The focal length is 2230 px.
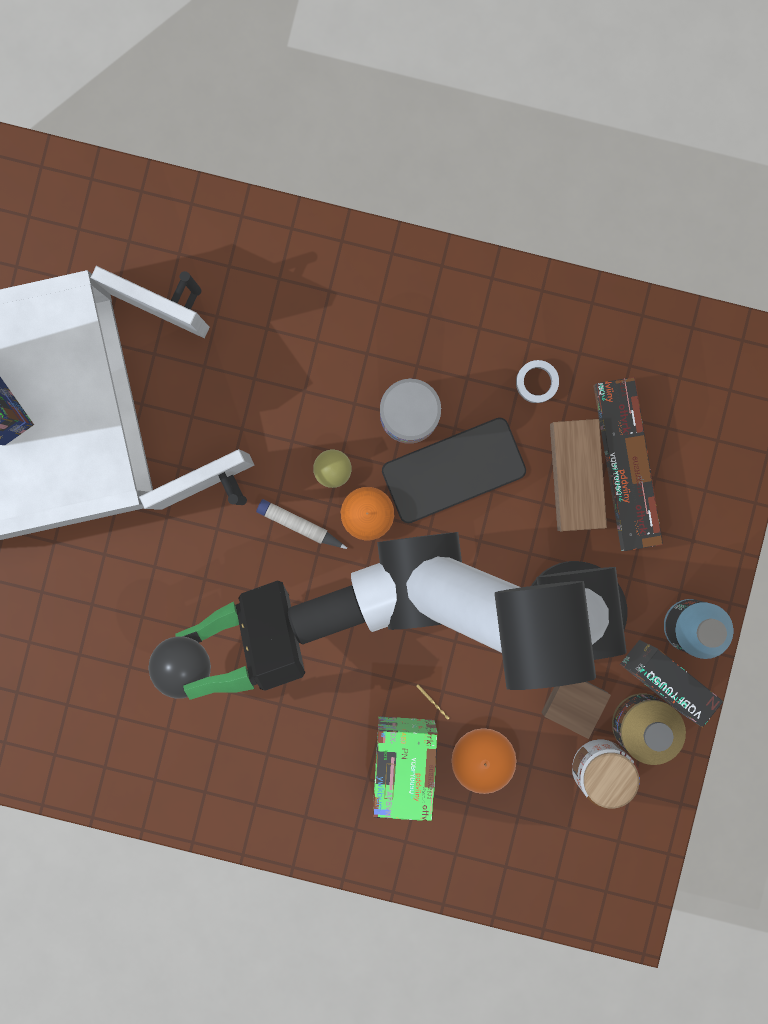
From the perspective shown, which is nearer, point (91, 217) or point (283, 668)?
point (283, 668)

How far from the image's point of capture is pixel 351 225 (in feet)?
8.238

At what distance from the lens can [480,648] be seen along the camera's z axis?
8.234 feet

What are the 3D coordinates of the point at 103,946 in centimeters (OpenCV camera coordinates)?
(-39.2, 60.7, 311.4)

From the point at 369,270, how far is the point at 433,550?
36.7 centimetres

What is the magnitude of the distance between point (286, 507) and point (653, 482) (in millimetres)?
414

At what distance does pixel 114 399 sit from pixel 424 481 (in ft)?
1.246

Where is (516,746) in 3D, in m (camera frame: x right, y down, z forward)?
(0.149, 0.264, 2.509)

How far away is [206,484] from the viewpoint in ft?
7.965

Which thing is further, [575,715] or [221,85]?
[221,85]

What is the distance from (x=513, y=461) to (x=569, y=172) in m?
0.752

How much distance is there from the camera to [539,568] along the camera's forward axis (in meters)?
2.510

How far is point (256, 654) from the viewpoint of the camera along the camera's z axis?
2.355 m

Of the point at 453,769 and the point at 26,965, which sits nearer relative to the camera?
the point at 453,769

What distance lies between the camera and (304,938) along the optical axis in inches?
122.59

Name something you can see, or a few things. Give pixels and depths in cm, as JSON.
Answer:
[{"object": "can", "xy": [410, 410], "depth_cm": 238.8}, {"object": "box", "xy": [628, 464], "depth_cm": 246.9}]

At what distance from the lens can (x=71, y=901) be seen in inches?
122.60

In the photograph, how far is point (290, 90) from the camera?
3.117 metres
